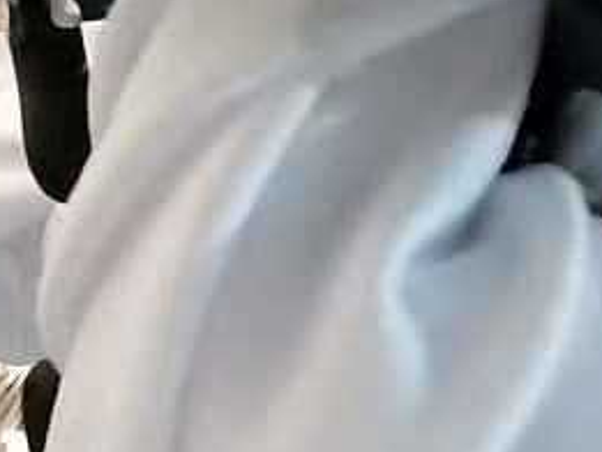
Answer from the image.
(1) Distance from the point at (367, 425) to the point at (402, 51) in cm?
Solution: 3.5 cm
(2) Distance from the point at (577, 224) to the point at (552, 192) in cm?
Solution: 0.4 cm
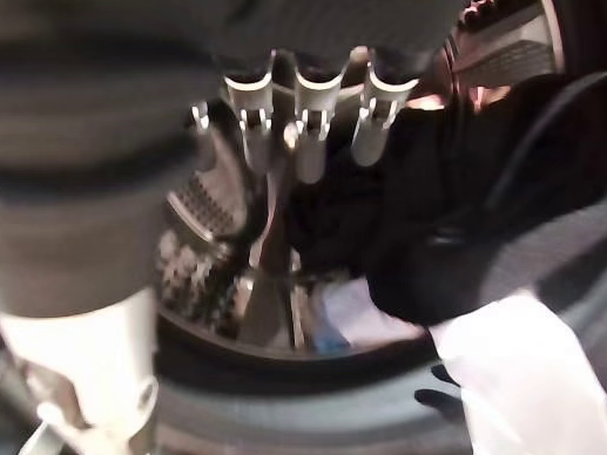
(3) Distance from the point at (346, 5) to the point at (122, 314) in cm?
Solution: 7.2 cm
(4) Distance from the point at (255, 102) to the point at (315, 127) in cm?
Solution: 3.7 cm
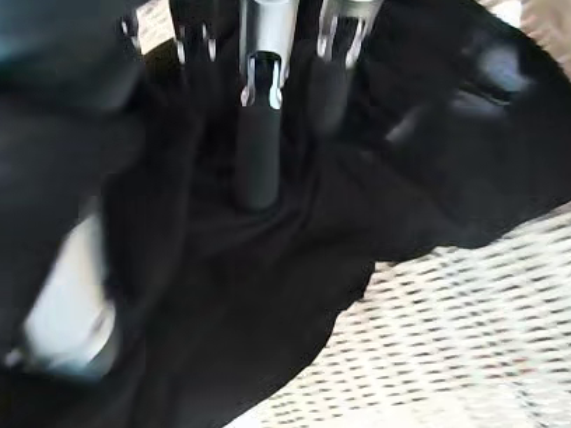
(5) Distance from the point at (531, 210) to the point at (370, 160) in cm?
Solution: 7.2 cm
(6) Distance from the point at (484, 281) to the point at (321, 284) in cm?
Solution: 8.3 cm
